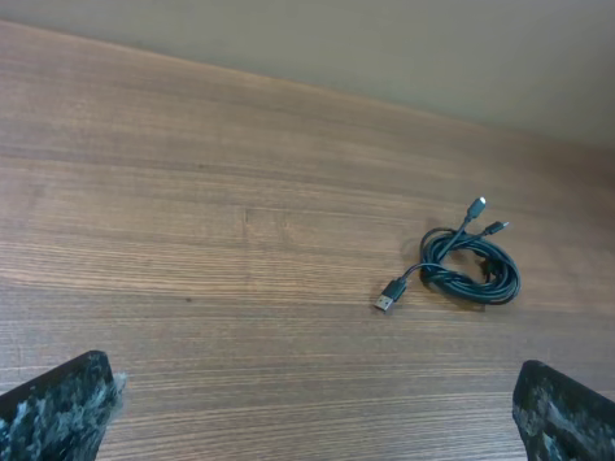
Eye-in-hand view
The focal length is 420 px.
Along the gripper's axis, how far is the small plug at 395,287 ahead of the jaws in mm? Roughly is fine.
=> 230 millimetres.
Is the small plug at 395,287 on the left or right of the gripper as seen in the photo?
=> Right.
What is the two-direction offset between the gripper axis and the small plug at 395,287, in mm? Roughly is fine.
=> 64 millimetres to the right; 131 millimetres down.
